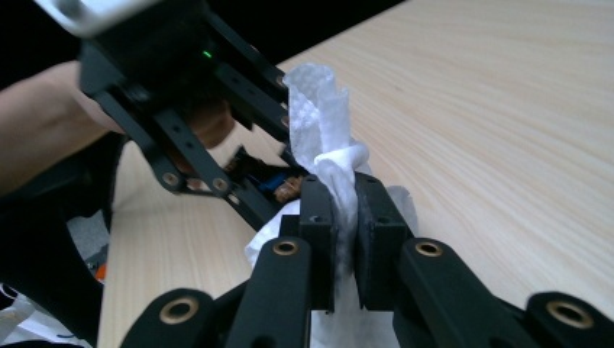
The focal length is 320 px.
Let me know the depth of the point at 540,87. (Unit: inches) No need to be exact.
Around 11 in.
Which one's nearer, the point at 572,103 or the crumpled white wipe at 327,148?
Closer: the crumpled white wipe at 327,148
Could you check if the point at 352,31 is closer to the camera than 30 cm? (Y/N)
N
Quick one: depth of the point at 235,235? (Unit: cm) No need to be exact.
Roughly 27 cm from the viewpoint.
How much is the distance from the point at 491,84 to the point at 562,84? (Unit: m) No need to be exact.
~0.05 m
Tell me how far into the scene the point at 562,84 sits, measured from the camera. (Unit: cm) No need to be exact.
I'd estimate 27 cm.
